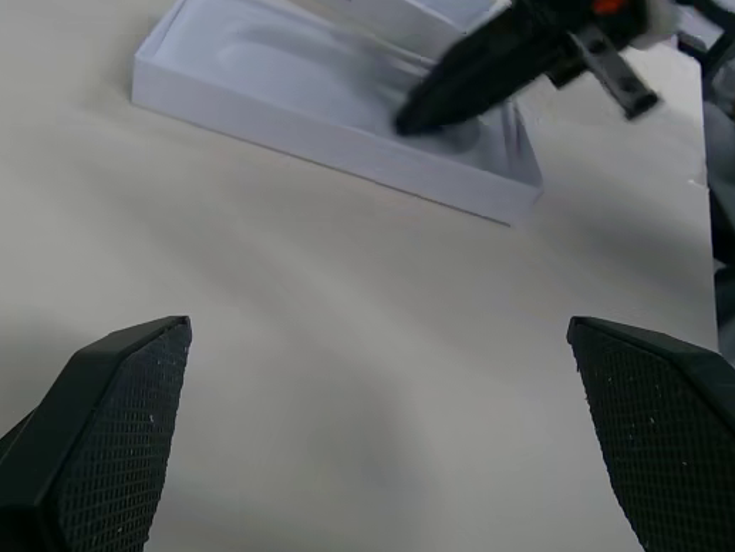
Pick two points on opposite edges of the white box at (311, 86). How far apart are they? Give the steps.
True size ≈ 17.6 cm
Edges: (153, 34), (536, 162)
Size in pixels = √((536 - 153)² + (162 - 34)²) = 404 px
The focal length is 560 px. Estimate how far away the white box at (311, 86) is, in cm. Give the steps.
Distance from the camera = focal length · true size / size in pixels = 560 · 17.6 / 404 = 24.4 cm
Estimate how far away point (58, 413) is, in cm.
6.5
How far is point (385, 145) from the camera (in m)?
0.22
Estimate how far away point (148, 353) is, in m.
0.08
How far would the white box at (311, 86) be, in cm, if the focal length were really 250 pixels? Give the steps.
Distance from the camera = focal length · true size / size in pixels = 250 · 17.6 / 404 = 10.9 cm
